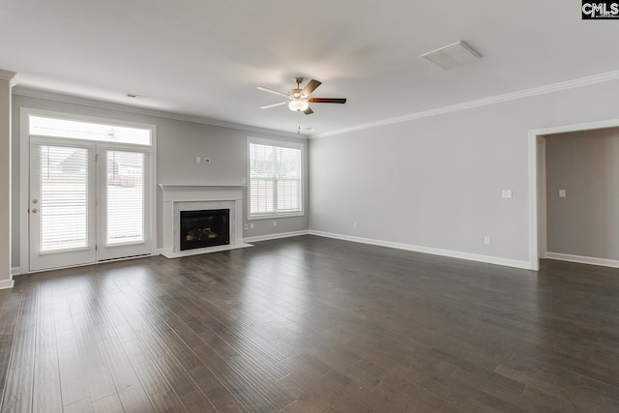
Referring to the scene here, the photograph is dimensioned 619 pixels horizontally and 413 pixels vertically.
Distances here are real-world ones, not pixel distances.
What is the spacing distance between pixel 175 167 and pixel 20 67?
2.68 metres

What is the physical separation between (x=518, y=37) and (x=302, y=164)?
19.6 ft

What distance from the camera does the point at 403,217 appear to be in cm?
623

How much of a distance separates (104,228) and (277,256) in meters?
3.13

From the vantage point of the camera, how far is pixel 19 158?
4383 mm

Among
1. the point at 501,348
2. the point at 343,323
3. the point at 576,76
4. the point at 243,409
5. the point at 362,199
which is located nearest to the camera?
the point at 243,409

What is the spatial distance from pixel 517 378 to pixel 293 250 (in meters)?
4.68

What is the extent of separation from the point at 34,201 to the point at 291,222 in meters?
5.33

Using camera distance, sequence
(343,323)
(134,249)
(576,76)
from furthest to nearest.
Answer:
(134,249), (576,76), (343,323)

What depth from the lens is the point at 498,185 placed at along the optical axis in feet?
16.0

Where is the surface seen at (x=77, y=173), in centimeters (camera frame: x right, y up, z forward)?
(-393, 56, 485)

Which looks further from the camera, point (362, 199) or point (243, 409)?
point (362, 199)

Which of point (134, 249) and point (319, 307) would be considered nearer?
point (319, 307)

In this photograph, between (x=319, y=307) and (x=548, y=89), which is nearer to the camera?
(x=319, y=307)

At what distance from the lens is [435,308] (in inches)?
123

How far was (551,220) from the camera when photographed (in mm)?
5352

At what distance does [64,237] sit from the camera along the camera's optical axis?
15.6 ft

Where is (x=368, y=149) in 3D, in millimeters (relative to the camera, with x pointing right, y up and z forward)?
(1430, 1372, 6879)

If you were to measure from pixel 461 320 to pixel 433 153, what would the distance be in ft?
12.3

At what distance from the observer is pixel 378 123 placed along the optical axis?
659 cm

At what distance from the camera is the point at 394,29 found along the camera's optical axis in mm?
2803

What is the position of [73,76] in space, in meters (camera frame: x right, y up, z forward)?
(-3.28, 1.80, 3.98)

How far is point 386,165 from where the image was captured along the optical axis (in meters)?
6.54
